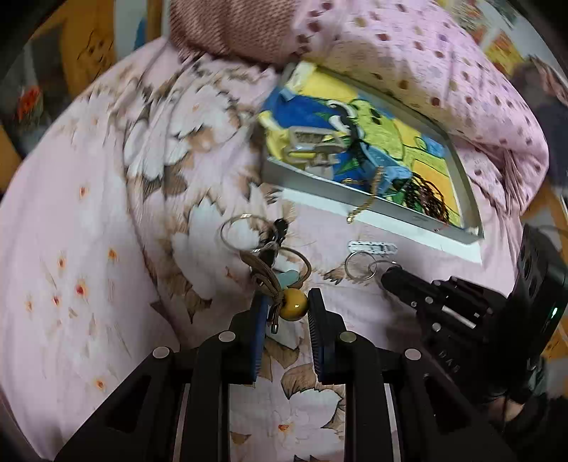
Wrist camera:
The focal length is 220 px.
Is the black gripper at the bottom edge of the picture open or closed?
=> It is partly open, with a gap between its two fingers.
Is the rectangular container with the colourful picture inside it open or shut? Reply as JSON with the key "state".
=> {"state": "open"}
In this picture, how far from the camera is the yellow bead at (x=295, y=304)? Report lengths in m. Round it.
=> 0.11
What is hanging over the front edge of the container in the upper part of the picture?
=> a gold-coloured chain
In terms of depth, which comes first from the camera: point (x=238, y=71) or point (x=98, y=232)?
=> point (x=98, y=232)
